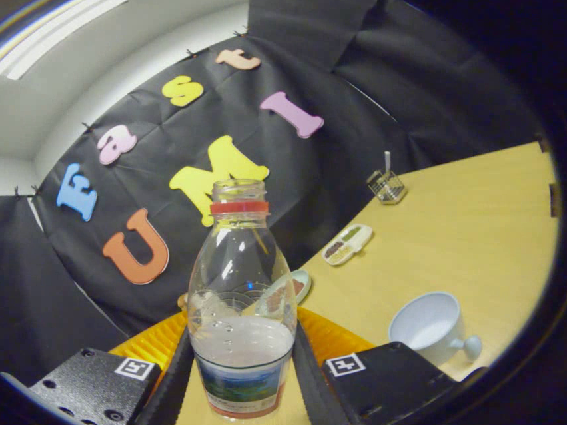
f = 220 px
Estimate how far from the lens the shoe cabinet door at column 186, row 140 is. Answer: I can't spot any shoe cabinet door.
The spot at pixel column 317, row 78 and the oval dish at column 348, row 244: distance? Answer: Somewhere around 96.8 cm.
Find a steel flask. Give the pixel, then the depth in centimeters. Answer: I'd need a view that shows the steel flask, and this one doesn't.
